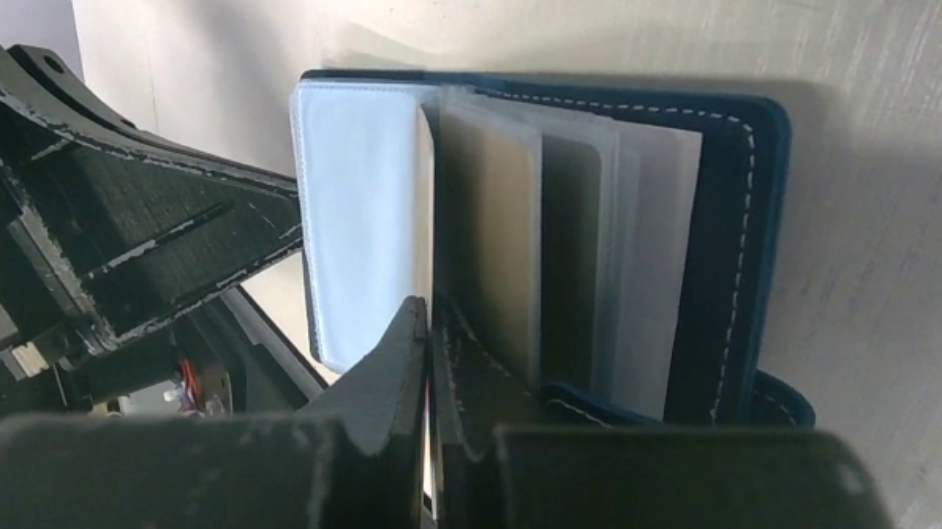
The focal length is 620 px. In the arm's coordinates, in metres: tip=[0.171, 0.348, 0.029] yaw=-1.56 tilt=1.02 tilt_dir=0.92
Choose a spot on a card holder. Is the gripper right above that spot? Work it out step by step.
Card holder: at (718, 387)
Spot straight below the gripper: (507, 270)
Error right in the image: about 0.062 m
Error up in the image: about -0.003 m
Image right, in the arm's axes = (cos(yaw), sin(yaw)) = (cos(-1.56), sin(-1.56)) = (0.011, -1.000)
Image up, in the arm's axes = (-sin(yaw), cos(yaw)) = (1.000, 0.011)
Move = error right * image right + error up * image up = 0.062 * (0.011, -1.000) + (-0.003) * (1.000, 0.011) = (-0.002, -0.062) m
New position = tip + move = (0.171, 0.348) + (-0.002, -0.062) = (0.169, 0.286) m
Length of the move = sqrt((-0.002)^2 + (-0.062)^2) = 0.062 m
Lined up (within 0.02 m)? 0.062 >= 0.02, so no
